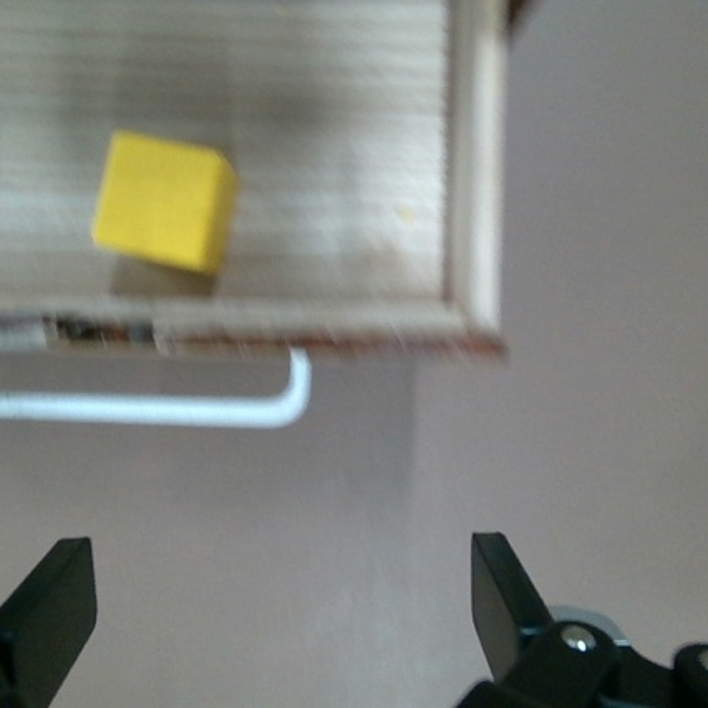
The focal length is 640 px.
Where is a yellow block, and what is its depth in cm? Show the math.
Location: (168, 193)
Endpoints: (154, 260), (179, 144)
Span in pixels = √((179 - 154)² + (260 - 144)²) = 119 px
Physical span ≈ 5.1 cm
Distance from the camera = focal length × physical span / span in pixels = 640 × 5.1 / 119 = 27.4 cm
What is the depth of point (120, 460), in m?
0.431
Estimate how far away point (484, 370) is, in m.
0.436
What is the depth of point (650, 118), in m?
0.447
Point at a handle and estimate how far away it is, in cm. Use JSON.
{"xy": [279, 410], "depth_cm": 29.2}
